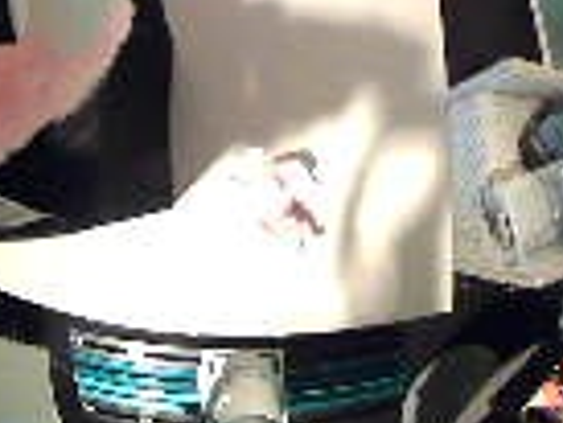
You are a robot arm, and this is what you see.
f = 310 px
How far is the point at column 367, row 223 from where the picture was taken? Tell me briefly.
The camera is separated from the point at column 367, row 223 by 52 centimetres.
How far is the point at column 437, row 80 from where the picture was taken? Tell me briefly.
The camera is separated from the point at column 437, row 80 by 53 centimetres.
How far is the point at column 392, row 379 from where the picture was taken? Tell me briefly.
The camera is separated from the point at column 392, row 379 by 58 centimetres.
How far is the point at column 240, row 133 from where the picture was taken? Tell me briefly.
The camera is separated from the point at column 240, row 133 by 48 centimetres.
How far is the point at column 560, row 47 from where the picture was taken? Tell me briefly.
The camera is separated from the point at column 560, row 47 by 138 centimetres.
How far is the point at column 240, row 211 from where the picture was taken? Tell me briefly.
The camera is separated from the point at column 240, row 211 by 49 centimetres.
